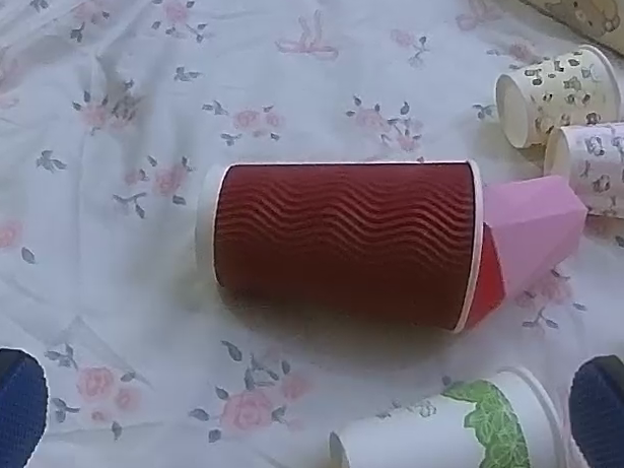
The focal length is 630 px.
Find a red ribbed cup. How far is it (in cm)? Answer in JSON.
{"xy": [384, 241], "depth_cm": 27.3}
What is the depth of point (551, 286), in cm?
34.4
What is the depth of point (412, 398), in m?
0.29
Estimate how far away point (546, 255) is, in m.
0.30
